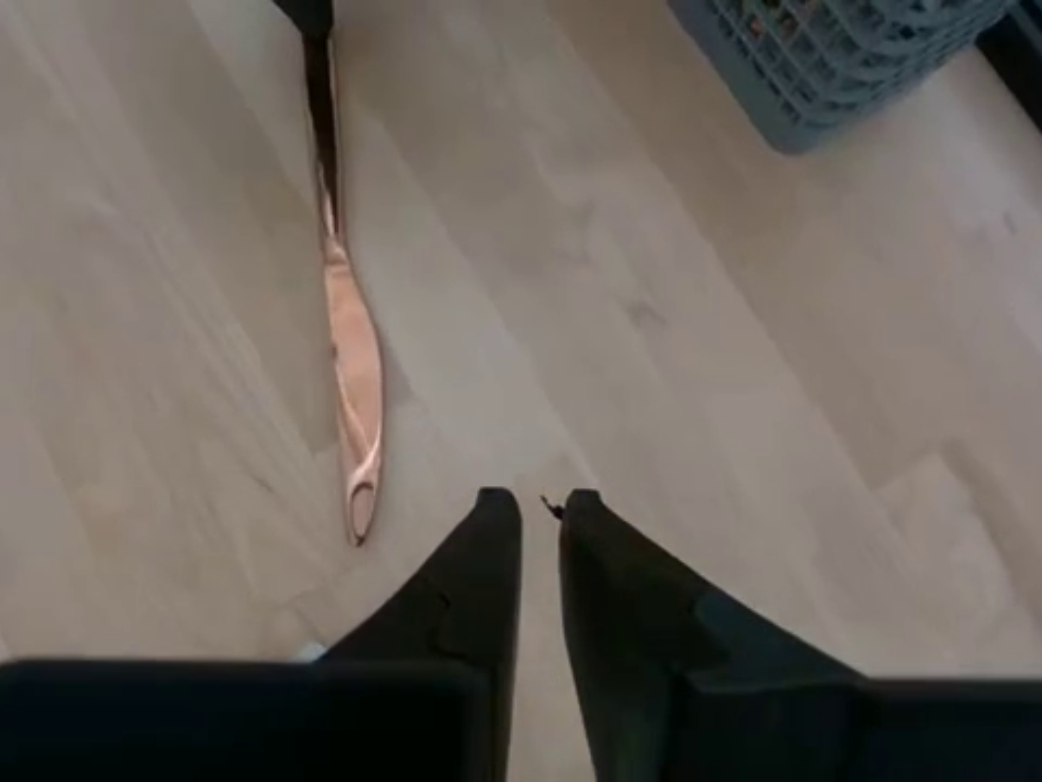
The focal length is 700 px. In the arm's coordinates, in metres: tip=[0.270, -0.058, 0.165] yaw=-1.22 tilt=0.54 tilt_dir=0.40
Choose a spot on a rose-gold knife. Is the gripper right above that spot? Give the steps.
Rose-gold knife: at (365, 431)
Going straight down, the gripper lands at: (514, 519)
Offset right in the image: about -0.060 m
Offset up in the image: about 0.035 m
Image right, in the arm's axes = (cos(yaw), sin(yaw)) = (cos(-1.22), sin(-1.22)) = (0.344, -0.939)
Image up, in the arm's axes = (-sin(yaw), cos(yaw)) = (0.939, 0.344)
Move = offset right * image right + offset up * image up = -0.060 * (0.344, -0.939) + 0.035 * (0.939, 0.344) = (0.012, 0.068) m
Target = tip + move = (0.270, -0.058) + (0.012, 0.068) = (0.282, 0.010) m
Length of the move = sqrt(0.012^2 + 0.068^2) = 0.069 m
Lined up (within 0.02 m)? 0.069 >= 0.02, so no
